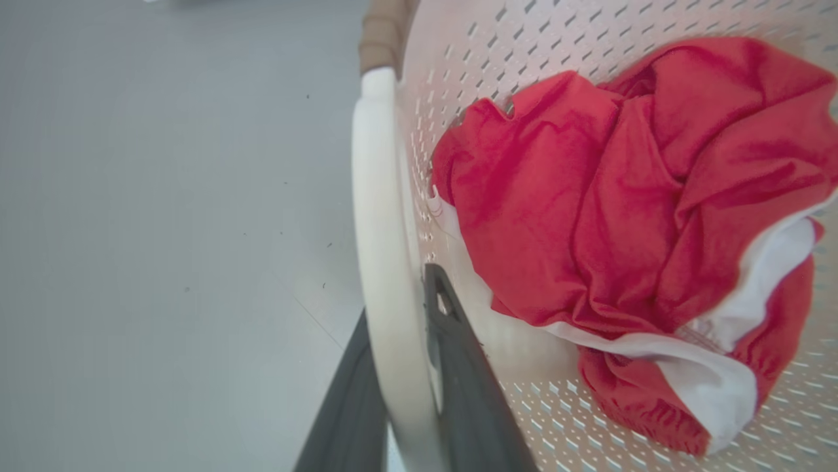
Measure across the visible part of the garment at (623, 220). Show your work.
Actual span ≈ 18.3 cm
Opposite edges: (586, 382), (663, 48)
Span in the image = √((663 - 586)² + (382 - 48)²) = 343 px
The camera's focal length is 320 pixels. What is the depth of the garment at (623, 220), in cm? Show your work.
Distance from the camera = focal length · actual span / span in the image = 320 · 18.3 / 343 = 17.1 cm
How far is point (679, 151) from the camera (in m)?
0.156
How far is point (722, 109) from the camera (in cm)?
14.8
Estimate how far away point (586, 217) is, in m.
0.181
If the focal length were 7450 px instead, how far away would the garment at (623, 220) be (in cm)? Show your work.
Distance from the camera = focal length · actual span / span in the image = 7450 · 18.3 / 343 = 397.5 cm
